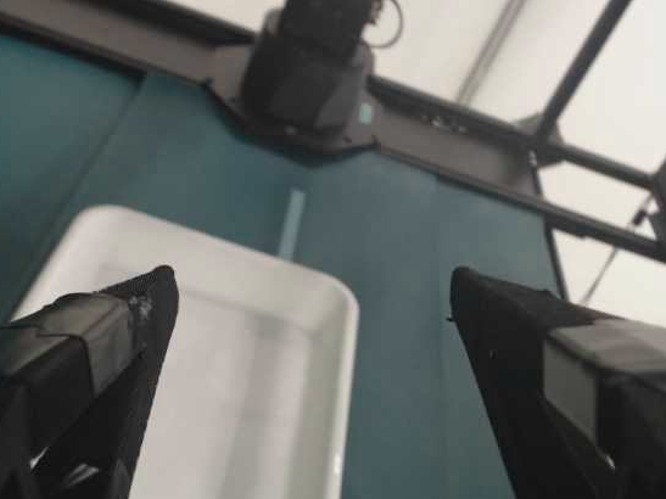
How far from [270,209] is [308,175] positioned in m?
0.080

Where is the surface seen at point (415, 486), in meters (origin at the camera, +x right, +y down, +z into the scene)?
(0.056, 0.161, 0.527)

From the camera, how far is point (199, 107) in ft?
2.580

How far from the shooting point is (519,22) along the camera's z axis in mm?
1304

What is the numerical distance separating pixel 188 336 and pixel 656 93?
3.530 feet

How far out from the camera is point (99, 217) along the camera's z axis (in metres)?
0.562

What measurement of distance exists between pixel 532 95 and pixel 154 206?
0.923 metres

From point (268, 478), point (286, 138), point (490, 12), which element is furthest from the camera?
point (490, 12)

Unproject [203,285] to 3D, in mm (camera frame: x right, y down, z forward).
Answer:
(-98, 27, 587)

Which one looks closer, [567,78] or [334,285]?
[334,285]

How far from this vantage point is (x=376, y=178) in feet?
2.630

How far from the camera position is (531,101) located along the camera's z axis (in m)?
1.389

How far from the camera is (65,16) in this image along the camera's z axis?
0.832 m

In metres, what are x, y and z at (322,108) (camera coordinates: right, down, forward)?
(-0.011, -0.144, 0.792)

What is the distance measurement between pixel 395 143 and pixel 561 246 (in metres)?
0.219

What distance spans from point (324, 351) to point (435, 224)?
0.252 m

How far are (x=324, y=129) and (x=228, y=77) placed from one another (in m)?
0.120

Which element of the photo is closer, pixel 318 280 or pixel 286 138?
pixel 318 280

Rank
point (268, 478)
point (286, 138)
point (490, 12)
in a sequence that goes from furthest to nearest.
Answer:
point (490, 12)
point (286, 138)
point (268, 478)

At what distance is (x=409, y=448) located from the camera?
549mm

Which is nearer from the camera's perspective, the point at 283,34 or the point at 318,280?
the point at 318,280

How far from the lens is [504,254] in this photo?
2.563ft

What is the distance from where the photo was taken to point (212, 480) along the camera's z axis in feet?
1.541
